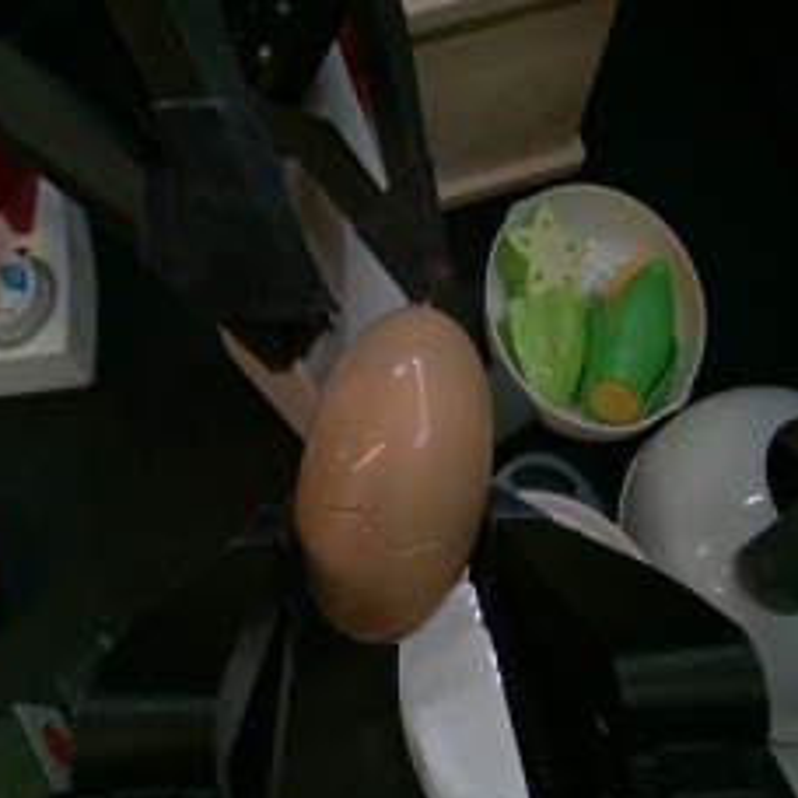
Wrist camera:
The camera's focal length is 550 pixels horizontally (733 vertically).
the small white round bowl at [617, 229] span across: 4.3 in
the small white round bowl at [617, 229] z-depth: 12.1 in
